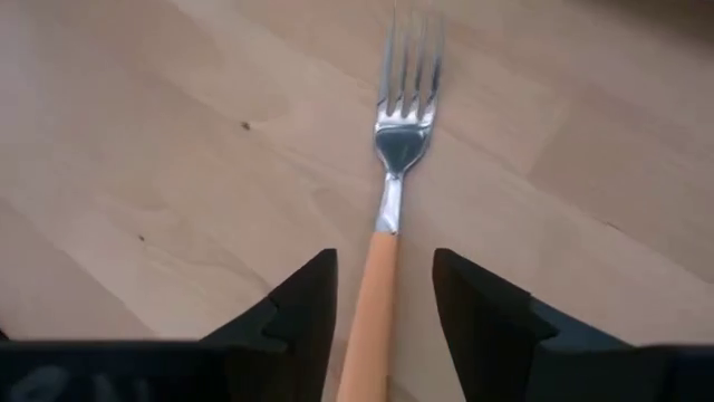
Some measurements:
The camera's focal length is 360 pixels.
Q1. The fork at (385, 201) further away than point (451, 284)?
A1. Yep.

